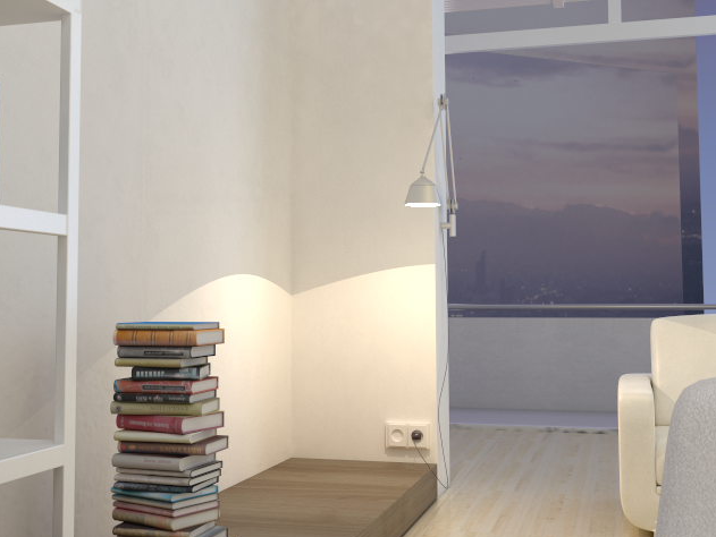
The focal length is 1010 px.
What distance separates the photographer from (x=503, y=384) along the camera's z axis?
8.32 meters

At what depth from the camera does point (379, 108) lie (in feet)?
15.8

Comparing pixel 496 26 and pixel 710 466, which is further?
pixel 496 26

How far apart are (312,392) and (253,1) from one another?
186 centimetres

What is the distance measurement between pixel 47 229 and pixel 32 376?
0.89 meters

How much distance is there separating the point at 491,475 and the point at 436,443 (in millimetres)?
786

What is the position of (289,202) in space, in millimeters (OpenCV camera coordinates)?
(-334, -325, 4904)

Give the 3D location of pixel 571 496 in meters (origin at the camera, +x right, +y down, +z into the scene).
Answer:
(0.99, 1.06, 4.78)

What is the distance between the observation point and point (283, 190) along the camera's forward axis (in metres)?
4.80

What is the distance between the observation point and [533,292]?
12.7 metres

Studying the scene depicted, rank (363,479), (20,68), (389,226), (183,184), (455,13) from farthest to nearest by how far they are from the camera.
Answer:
(455,13)
(389,226)
(363,479)
(183,184)
(20,68)

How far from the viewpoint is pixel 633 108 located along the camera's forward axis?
1346cm

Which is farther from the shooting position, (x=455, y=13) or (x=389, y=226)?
(x=455, y=13)

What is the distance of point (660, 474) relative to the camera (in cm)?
392

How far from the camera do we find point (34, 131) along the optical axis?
2732 mm

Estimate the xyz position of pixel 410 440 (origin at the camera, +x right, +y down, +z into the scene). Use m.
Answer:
(0.24, 0.79, 4.71)

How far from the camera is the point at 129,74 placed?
328 centimetres

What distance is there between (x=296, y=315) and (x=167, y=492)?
87.8 inches

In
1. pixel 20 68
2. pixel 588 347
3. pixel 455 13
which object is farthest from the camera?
pixel 455 13

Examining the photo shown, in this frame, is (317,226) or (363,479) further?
(317,226)

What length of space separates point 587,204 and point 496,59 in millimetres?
2231

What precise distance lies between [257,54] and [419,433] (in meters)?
1.89

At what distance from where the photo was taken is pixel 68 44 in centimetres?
205
